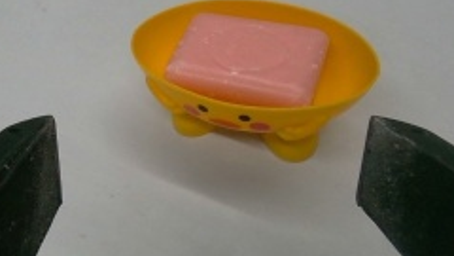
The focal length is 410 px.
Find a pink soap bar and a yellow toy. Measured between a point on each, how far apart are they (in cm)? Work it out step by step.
Pink soap bar: pixel (246, 61), depth ≈ 20.6 cm
Yellow toy: pixel (288, 128), depth ≈ 19.8 cm
Gap across the image ≈ 3.8 cm
Depth gap = 20.6 − 19.8 = 0.8 cm
Total distance = √(gap across the image² + depth gap²) = √(3.8² + 0.8²) = 3.9 cm
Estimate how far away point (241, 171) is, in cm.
23.3
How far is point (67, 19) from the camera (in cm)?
34.1
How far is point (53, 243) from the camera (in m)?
0.227
